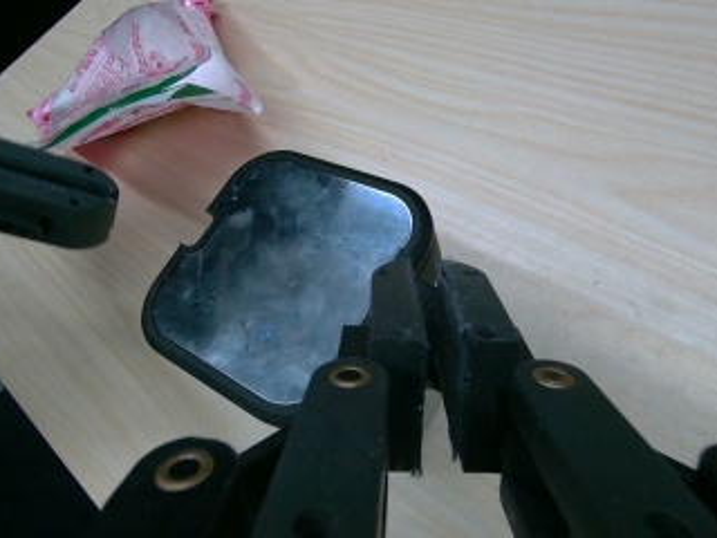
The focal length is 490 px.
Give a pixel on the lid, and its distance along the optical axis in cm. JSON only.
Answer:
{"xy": [285, 274], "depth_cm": 13.6}

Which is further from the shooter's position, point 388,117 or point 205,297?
point 388,117

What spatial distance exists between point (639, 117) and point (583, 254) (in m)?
0.079

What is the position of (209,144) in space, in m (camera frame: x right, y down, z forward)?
(-0.093, -0.078, 0.311)

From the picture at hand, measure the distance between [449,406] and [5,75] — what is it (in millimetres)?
520

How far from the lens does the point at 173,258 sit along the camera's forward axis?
151 mm

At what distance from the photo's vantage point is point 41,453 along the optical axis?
0.341 meters

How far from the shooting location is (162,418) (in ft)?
0.760

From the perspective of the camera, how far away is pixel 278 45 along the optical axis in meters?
0.337

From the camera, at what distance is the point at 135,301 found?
0.886 ft

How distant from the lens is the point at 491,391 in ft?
0.246

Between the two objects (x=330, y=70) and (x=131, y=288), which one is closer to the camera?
(x=131, y=288)

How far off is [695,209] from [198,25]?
0.848 ft

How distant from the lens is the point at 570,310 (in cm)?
19.4

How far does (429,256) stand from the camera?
0.390 ft

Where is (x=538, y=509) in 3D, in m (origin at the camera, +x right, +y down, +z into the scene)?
(0.024, 0.033, 0.064)

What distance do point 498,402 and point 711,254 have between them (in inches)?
6.50

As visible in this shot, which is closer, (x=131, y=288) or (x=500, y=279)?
(x=500, y=279)
